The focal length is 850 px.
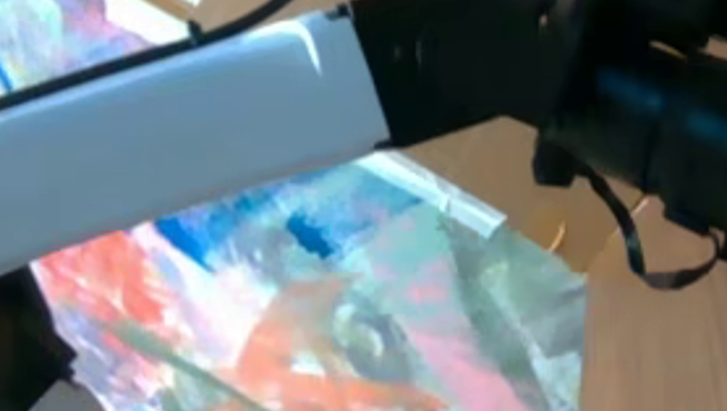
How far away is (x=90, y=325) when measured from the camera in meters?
1.172

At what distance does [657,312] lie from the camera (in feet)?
2.195

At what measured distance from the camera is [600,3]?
0.302 metres

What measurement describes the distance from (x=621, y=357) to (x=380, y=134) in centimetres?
46.6

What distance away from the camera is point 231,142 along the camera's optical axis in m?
0.312

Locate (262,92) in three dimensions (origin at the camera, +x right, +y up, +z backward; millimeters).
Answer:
(-33, 40, -306)

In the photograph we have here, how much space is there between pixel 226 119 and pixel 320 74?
3.6 cm

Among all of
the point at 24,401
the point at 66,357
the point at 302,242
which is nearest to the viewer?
the point at 24,401

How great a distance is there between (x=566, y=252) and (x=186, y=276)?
0.460 metres

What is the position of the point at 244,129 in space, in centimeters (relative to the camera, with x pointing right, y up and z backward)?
(-4.0, 2.7, -31.0)

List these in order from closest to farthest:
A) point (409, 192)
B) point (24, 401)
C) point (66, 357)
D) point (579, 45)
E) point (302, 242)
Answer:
point (579, 45), point (24, 401), point (66, 357), point (409, 192), point (302, 242)

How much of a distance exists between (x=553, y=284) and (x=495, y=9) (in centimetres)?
69.3

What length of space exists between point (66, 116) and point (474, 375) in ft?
2.651

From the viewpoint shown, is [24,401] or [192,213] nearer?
[24,401]

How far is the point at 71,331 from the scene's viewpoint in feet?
3.895

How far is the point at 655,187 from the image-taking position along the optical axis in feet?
0.989

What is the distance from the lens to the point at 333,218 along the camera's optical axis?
0.974 meters

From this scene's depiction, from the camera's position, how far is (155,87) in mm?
309

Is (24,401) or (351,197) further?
(351,197)

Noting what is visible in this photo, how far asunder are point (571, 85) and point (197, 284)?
83.5 cm

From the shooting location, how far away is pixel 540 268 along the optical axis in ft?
3.073

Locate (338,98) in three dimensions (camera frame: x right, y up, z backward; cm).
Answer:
(-0.7, 3.8, -30.5)
